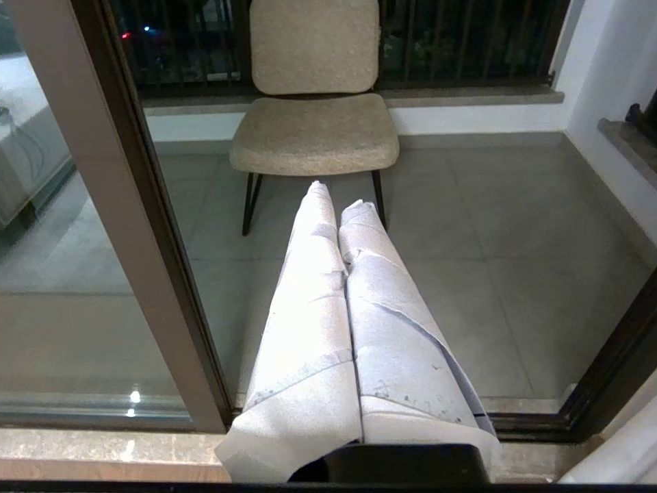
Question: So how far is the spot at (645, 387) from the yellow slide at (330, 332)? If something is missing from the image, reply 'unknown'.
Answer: unknown

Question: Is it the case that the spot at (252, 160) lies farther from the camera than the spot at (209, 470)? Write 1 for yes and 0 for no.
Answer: 1

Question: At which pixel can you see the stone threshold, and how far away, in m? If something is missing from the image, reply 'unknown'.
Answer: (66, 445), 1.12 m

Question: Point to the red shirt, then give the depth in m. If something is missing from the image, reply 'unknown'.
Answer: unknown

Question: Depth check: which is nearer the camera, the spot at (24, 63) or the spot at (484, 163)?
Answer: The spot at (24, 63)

